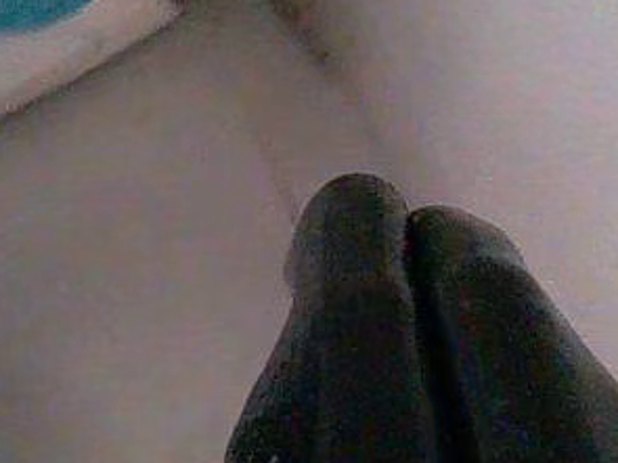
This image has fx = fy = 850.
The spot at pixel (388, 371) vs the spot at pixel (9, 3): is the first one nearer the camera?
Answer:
Yes.
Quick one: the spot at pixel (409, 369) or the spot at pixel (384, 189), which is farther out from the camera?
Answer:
The spot at pixel (384, 189).
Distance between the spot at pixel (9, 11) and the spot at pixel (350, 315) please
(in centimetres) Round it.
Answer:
Approximately 55 centimeters.
